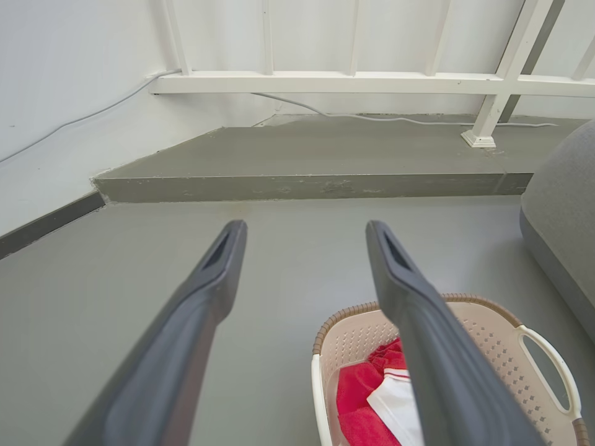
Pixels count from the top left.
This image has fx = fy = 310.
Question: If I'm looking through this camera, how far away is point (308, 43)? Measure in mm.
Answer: 856 mm

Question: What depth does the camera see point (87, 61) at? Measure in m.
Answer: 0.562 m

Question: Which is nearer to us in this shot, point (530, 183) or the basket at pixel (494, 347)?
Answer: The basket at pixel (494, 347)

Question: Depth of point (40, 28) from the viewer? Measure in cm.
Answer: 48.3 cm

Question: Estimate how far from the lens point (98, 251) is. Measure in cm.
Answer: 64.7 cm

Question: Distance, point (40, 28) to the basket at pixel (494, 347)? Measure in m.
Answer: 0.894 m

